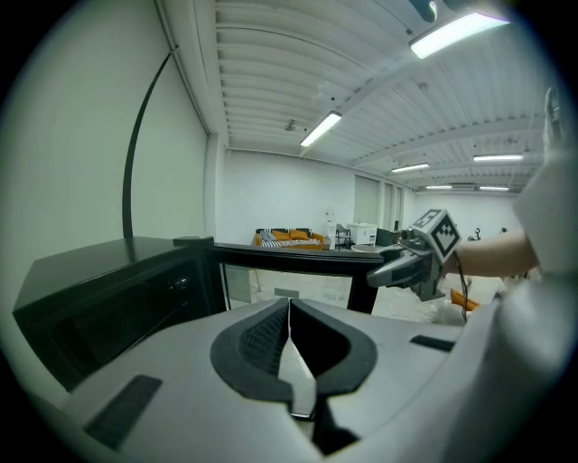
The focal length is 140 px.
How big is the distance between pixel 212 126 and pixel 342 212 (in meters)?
4.341

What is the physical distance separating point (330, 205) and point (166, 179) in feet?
13.728

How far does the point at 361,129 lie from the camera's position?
2.310 m

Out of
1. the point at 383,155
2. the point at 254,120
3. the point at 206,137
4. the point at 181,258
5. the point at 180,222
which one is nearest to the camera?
the point at 181,258

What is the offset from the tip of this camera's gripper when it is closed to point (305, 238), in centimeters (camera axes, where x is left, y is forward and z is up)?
(-47.6, 363.6, -13.0)

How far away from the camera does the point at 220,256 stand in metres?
0.300

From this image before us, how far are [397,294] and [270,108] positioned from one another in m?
3.726

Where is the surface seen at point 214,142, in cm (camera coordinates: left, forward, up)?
(139.3, 214.0, 169.1)

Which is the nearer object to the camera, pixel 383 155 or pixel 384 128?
pixel 384 128

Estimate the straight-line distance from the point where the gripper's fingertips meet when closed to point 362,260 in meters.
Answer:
0.171

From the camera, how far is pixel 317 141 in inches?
121.42

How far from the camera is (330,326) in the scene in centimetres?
6.8

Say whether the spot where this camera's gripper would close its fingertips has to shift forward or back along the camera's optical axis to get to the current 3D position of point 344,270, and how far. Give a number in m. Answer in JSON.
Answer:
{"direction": "forward", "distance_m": 0.126}

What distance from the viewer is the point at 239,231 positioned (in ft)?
11.714

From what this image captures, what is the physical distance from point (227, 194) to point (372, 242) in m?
5.077

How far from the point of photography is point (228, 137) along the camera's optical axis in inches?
105.86

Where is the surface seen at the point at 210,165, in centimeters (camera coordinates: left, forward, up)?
(142.5, 218.8, 123.1)

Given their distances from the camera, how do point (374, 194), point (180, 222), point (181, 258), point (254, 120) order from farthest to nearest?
point (374, 194)
point (254, 120)
point (180, 222)
point (181, 258)

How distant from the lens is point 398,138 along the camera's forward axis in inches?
89.58

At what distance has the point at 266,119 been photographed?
223.7 cm

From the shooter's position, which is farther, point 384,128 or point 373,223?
point 373,223

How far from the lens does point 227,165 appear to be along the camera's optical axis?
3.220 m

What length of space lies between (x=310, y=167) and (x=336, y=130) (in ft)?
4.936

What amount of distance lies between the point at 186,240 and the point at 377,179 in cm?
647.1

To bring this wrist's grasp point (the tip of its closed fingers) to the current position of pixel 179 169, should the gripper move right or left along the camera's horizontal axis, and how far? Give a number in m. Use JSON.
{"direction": "left", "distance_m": 1.259}

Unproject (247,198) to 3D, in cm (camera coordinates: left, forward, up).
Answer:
(109.8, 351.4, 88.6)

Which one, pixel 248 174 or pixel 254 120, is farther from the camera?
pixel 248 174
